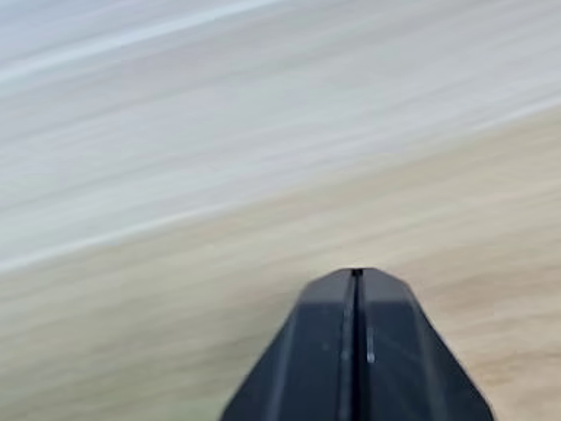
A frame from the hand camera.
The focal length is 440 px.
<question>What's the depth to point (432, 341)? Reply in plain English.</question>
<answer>Depth: 3 inches.</answer>
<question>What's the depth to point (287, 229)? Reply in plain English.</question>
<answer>Depth: 5 inches.</answer>
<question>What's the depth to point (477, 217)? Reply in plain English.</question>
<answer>Depth: 5 inches.</answer>
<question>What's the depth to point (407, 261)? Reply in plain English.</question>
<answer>Depth: 4 inches.</answer>
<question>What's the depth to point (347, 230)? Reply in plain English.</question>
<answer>Depth: 5 inches.</answer>
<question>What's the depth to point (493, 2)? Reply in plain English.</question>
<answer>Depth: 7 inches.</answer>
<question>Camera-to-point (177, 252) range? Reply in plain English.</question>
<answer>Around 5 inches.</answer>
